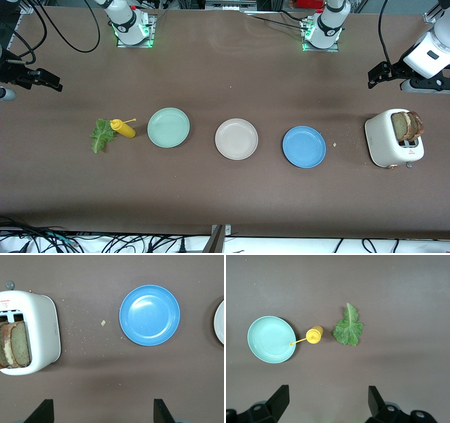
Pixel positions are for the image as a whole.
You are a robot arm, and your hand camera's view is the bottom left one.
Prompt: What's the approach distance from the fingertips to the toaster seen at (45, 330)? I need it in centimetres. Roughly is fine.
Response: Roughly 32 cm.

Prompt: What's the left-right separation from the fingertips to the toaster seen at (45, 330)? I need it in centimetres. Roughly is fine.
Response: 19 cm to the left.

